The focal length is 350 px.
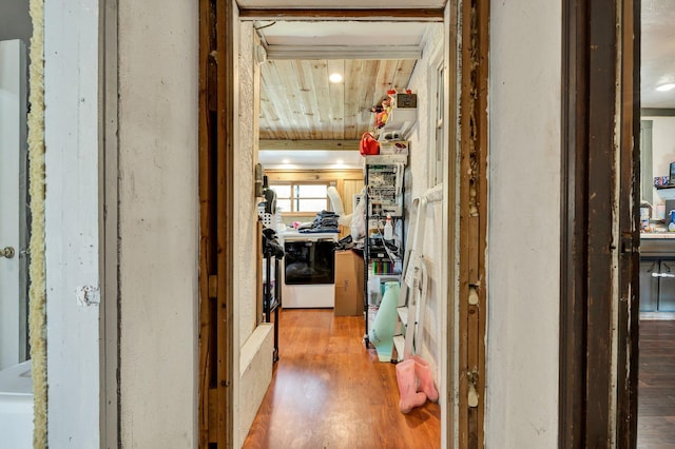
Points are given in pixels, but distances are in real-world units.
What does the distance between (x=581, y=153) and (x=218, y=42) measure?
1208 millimetres

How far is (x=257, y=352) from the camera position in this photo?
79.0 inches

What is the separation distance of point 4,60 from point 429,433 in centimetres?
253

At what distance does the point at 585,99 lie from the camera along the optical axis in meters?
0.78

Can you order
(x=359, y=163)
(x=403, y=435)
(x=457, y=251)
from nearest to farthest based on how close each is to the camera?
(x=457, y=251)
(x=403, y=435)
(x=359, y=163)

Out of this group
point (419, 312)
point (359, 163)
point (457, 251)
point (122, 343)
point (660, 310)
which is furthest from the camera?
point (359, 163)

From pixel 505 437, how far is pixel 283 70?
308cm

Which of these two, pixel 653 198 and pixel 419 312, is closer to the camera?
pixel 419 312

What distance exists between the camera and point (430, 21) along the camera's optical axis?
1.36 m

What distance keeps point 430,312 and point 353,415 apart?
0.82 metres

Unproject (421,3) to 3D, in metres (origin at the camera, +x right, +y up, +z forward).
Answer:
(0.31, 0.83, 1.31)

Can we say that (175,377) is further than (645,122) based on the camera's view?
No

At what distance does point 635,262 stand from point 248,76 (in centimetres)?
197

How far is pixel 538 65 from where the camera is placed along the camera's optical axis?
94 cm

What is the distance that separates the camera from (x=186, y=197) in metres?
1.15

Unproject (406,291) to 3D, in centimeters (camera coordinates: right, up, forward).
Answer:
(56, -55, 285)

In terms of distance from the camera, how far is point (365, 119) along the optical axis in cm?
467

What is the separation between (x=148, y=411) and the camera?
2.85 feet

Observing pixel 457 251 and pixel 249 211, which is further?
pixel 249 211

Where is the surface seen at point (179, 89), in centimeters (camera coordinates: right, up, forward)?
(-49, 42, 109)

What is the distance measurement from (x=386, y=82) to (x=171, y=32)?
2708 millimetres

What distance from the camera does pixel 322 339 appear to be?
333 centimetres

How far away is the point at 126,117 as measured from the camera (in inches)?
30.0
